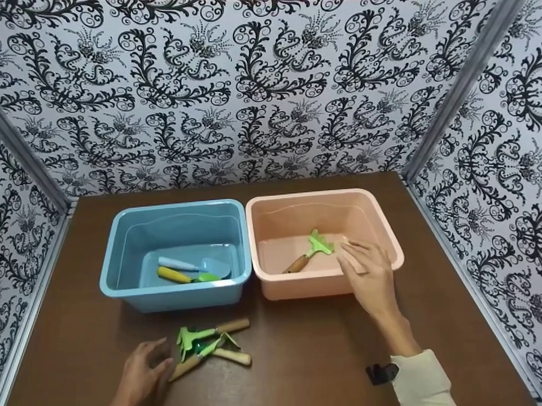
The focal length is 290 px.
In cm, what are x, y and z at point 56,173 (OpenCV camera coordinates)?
(-66.8, -9.2, 85.0)

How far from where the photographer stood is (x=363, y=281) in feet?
1.74

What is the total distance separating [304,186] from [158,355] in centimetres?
66.9

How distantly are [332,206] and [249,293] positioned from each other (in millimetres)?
317

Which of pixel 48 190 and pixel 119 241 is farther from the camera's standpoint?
pixel 48 190

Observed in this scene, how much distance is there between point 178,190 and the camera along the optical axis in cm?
97.8

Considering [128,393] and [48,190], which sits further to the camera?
[48,190]

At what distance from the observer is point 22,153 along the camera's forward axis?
74.9cm

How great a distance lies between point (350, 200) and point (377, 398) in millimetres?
437

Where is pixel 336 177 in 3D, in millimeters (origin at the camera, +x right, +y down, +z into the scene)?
(226, -89, 1061)

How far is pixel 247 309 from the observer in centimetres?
73.7

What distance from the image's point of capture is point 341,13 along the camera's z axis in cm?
62.5

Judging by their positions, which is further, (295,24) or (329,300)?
(329,300)

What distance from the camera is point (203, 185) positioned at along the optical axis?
99.0cm

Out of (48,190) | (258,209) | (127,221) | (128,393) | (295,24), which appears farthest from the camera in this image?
(48,190)

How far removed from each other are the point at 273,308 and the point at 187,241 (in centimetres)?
29.5

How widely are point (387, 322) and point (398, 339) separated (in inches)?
1.04

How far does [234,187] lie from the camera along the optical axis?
1.00 m

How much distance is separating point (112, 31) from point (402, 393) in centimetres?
81.8

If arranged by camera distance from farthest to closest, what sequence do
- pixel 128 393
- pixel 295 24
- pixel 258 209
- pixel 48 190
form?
pixel 48 190 → pixel 258 209 → pixel 295 24 → pixel 128 393

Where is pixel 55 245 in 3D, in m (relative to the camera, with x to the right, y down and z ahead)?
(-0.687, 0.137, 0.868)

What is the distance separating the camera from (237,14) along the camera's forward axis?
577 millimetres

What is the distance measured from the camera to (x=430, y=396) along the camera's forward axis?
1.455 feet
